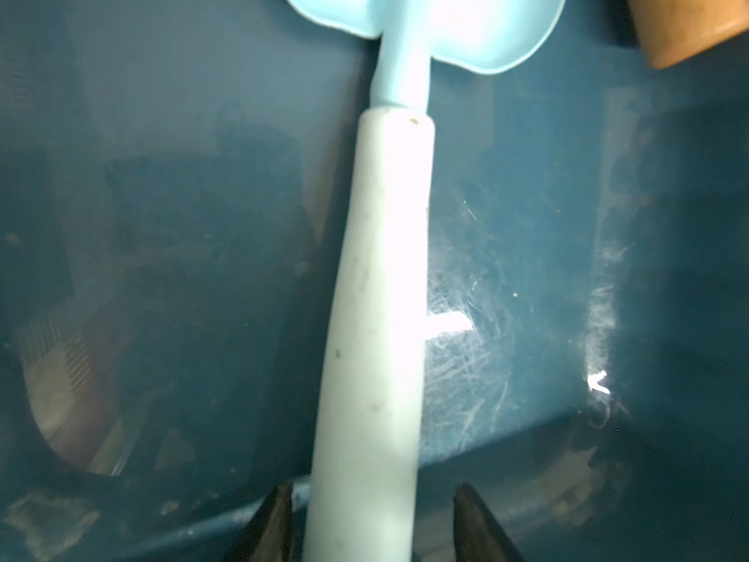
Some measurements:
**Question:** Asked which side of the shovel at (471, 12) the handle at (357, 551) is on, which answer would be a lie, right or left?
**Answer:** Right

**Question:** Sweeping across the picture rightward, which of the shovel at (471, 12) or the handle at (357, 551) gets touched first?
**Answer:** The handle

